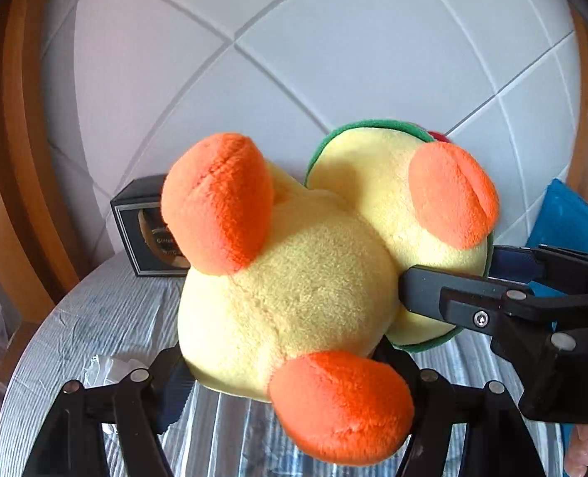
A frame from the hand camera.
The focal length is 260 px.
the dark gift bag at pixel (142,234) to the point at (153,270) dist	9.4cm
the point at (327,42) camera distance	35.2cm
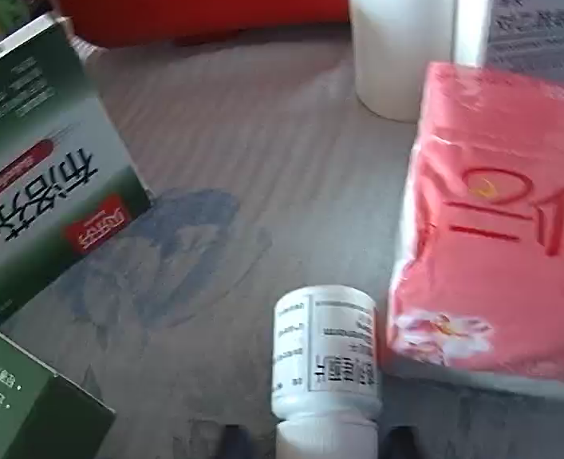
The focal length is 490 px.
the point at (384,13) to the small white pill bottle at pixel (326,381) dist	12.8cm
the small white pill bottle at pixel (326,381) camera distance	10.9cm
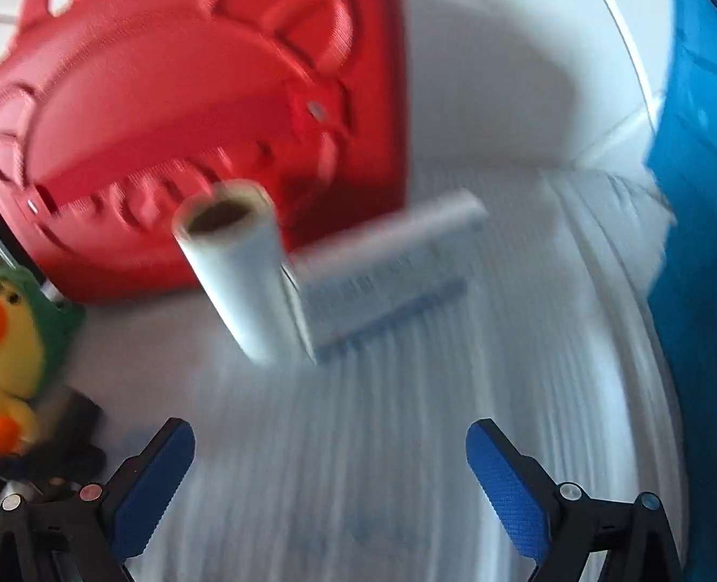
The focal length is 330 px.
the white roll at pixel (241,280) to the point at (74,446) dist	15.8cm
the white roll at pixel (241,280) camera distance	13.9cm
